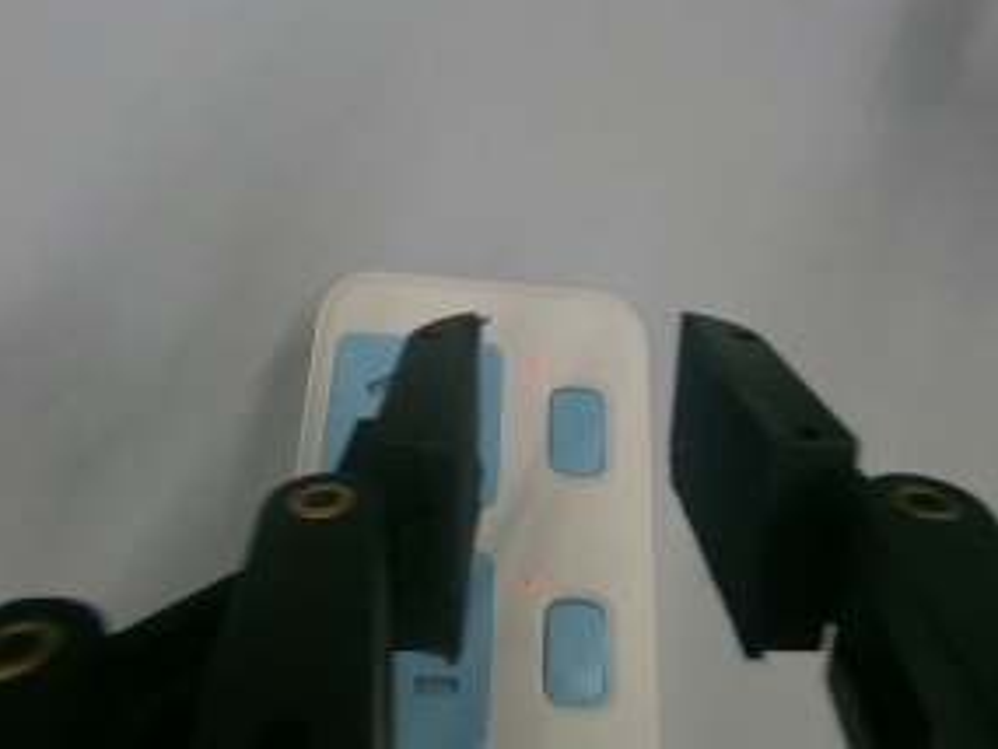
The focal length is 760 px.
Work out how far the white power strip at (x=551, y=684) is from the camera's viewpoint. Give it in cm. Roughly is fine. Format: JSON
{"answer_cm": 14}
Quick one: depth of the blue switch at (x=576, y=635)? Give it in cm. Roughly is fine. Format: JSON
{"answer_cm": 14}
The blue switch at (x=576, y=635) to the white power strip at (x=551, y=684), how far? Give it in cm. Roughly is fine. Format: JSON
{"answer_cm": 1}
